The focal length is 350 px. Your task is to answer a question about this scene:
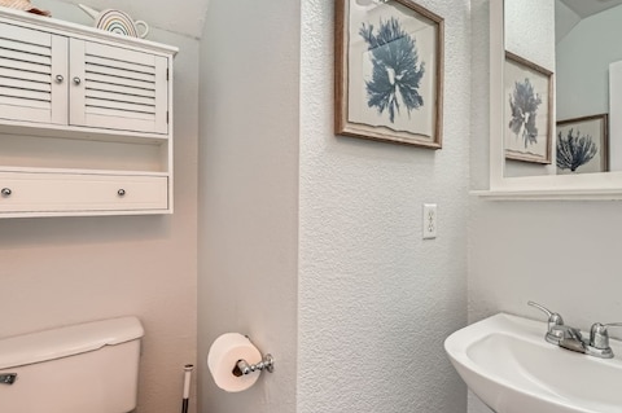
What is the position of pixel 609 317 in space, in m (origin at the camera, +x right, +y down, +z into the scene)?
(0.90, 0.34, 0.98)

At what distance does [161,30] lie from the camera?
1.68 m

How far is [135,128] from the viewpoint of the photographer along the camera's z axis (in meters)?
1.41

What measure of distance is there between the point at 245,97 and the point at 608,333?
54.8 inches

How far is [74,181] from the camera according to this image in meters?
1.31

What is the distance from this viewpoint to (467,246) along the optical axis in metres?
1.34

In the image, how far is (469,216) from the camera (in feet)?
4.40

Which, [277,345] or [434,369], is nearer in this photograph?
[277,345]

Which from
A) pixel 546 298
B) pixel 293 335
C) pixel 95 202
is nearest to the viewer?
pixel 293 335

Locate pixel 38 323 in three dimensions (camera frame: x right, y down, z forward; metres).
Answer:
(-1.08, 0.47, 1.44)

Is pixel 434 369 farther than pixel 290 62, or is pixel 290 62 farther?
pixel 434 369

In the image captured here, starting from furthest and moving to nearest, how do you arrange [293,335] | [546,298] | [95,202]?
[95,202]
[546,298]
[293,335]

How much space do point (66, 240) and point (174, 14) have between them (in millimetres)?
1097

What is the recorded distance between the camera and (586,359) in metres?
0.91

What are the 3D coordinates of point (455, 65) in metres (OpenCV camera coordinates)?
(0.55, -0.54, 1.30)

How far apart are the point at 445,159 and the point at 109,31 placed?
4.46ft

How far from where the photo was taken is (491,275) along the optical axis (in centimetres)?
128

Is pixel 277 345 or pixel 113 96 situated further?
pixel 113 96

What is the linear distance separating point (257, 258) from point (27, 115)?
36.0 inches

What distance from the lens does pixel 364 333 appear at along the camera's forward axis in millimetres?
1047

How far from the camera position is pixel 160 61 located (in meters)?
1.44

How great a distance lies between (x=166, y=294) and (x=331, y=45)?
1.36 meters

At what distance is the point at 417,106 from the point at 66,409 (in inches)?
65.2
